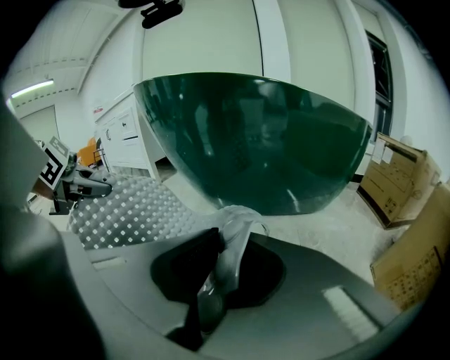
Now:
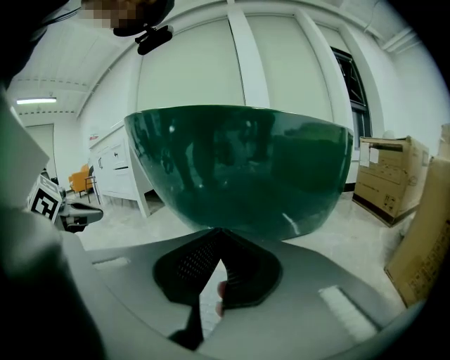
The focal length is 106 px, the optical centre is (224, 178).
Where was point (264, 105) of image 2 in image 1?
[283, 79]
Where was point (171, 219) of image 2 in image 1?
[182, 187]
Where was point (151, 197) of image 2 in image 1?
[162, 166]
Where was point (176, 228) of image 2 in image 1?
[187, 194]
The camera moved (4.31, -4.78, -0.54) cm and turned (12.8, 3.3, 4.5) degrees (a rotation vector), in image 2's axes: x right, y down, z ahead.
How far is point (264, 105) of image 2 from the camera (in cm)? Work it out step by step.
Same point in image 1: (283, 79)
Lens distortion: too large to triangulate
Estimated depth ≈ 80.0 cm
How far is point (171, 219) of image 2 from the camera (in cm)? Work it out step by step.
Same point in image 1: (182, 187)
Lens distortion: too large to triangulate
Estimated depth ≈ 71.2 cm
